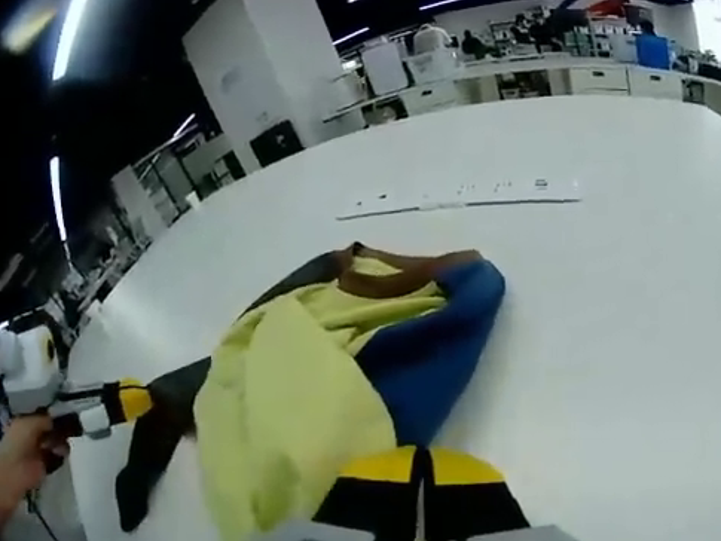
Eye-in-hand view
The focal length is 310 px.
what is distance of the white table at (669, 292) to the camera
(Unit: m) 0.131 meters
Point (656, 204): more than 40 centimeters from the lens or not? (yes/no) No
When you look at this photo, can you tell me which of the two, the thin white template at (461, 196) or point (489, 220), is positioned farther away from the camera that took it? The thin white template at (461, 196)
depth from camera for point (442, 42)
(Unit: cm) 299.0 centimeters
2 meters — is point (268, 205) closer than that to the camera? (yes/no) Yes
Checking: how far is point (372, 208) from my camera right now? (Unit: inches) 15.9 inches
